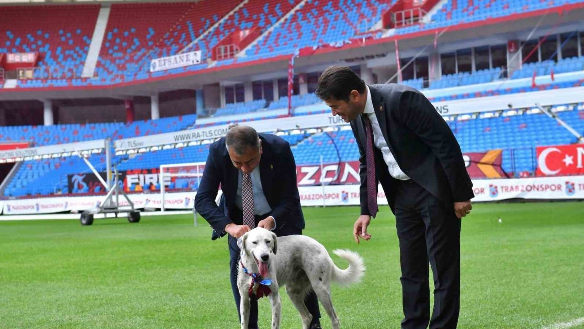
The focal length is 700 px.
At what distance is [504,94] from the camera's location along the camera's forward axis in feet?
91.0

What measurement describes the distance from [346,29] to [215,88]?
39.1ft

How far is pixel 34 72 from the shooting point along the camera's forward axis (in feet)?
157

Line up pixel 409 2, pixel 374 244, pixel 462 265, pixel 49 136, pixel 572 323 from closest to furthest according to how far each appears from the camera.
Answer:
pixel 572 323, pixel 462 265, pixel 374 244, pixel 409 2, pixel 49 136

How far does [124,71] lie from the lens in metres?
47.8

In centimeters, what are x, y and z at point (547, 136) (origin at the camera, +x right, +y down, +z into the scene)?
(1014, -110, 2767)

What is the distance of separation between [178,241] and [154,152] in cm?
2672

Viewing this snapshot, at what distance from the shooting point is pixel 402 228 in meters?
4.48

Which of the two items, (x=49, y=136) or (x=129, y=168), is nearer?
(x=129, y=168)

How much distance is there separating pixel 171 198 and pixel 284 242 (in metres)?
24.8

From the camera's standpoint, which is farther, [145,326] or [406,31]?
[406,31]

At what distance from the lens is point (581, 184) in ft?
71.0

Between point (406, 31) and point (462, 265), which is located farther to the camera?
point (406, 31)

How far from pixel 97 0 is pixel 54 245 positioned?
38289mm

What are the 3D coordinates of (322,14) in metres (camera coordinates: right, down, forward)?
(1.84, -9.04, 42.12)

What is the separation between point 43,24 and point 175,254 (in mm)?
43397

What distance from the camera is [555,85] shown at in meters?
30.3

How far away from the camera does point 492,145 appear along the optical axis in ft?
94.0

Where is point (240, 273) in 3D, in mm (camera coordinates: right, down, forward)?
(-350, 732, 4703)

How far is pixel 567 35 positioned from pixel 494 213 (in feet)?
59.5

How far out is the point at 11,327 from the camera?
5910mm

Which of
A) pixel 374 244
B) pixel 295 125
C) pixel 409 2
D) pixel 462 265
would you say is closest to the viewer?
pixel 462 265

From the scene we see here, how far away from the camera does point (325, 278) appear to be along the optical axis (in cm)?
496
